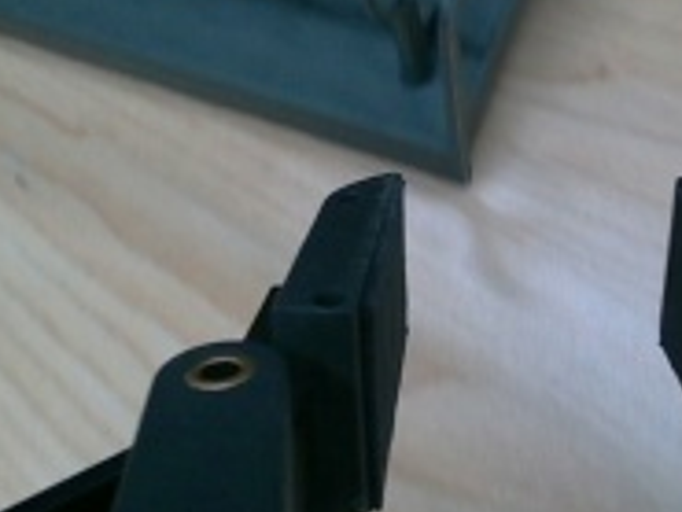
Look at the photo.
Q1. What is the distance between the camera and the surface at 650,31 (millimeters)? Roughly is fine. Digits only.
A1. 218

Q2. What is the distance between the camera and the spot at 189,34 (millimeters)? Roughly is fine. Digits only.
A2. 236

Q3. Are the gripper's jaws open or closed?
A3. The jaws are open, with a clear gap between them.

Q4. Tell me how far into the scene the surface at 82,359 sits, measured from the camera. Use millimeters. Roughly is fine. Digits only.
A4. 208

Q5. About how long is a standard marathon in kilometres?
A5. About 42 kilometres

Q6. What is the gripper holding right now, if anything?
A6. The gripper isn't holding anything.

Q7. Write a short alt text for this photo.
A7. A dark robot gripper above a pale wooden surface, with part of a blue-grey tray behind it.

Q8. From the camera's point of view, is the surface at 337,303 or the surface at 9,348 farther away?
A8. surface at 9,348

